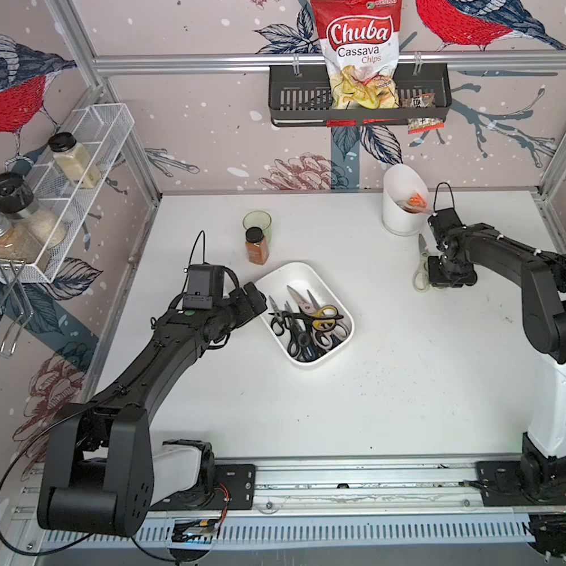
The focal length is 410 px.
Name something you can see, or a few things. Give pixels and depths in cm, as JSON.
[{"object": "white wire spice rack", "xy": [64, 189], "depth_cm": 80.6}, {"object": "red sweet pepper spice bottle", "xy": [257, 245], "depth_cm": 101.4}, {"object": "spice jar black lid", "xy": [72, 157], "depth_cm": 74.4}, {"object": "green glass cup", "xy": [254, 219], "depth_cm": 109.6}]
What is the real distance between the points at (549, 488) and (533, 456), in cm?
6.7
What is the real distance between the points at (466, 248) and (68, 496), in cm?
65.8
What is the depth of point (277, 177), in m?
1.248
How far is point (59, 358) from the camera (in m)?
0.855
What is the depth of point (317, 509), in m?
0.732
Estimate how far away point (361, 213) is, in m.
1.214
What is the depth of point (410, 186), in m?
1.088
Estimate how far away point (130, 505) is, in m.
0.411
